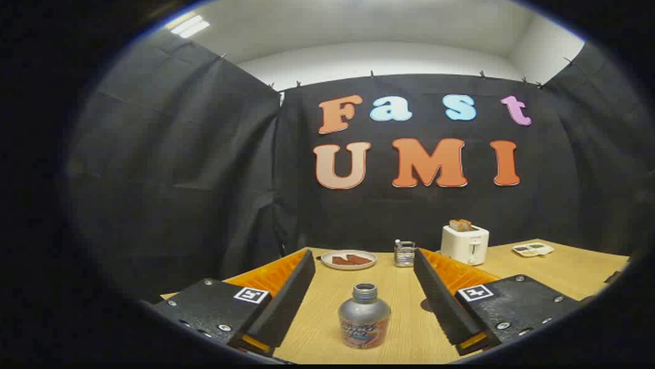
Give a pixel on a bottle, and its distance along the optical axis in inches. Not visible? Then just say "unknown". 364,316, 8.1 in
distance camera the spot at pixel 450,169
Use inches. Approx. 31.6 in
